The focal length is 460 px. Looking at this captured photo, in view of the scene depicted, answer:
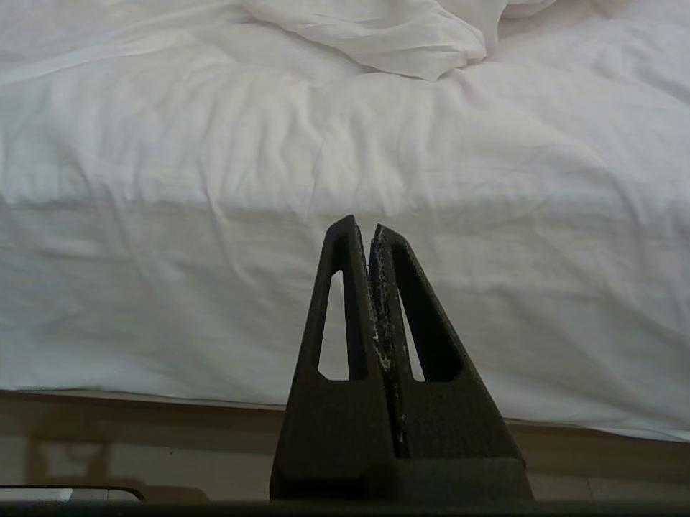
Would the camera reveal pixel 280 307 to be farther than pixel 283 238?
Yes

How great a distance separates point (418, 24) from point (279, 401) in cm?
34.1

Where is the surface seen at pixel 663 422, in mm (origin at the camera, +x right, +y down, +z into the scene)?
(266, 138, 394)

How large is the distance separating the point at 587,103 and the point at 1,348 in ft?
1.812

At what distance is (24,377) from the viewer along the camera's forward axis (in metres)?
0.446

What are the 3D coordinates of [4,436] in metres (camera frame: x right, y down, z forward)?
(-0.557, 0.292, 0.742)

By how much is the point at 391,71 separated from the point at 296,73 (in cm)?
8.2

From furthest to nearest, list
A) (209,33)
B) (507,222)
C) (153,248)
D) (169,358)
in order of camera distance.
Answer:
(209,33) > (169,358) > (153,248) > (507,222)

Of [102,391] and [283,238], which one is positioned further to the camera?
[102,391]

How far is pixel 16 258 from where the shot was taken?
370 millimetres

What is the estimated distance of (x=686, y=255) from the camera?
1.051 feet

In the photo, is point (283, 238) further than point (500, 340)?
No

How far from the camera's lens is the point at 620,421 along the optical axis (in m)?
0.400

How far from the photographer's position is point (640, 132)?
1.083 ft

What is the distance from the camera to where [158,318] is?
38.7cm

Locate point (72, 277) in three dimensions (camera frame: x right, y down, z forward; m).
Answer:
(-0.224, 0.016, 0.375)

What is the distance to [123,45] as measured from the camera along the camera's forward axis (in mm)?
437

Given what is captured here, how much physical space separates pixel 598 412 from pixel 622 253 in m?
0.155

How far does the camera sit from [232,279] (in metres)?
0.352

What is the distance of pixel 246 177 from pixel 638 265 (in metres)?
0.280

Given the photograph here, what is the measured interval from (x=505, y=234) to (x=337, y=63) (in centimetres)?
21.5

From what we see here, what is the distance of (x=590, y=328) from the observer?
13.80 inches

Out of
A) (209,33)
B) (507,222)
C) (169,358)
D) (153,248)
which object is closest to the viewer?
(507,222)
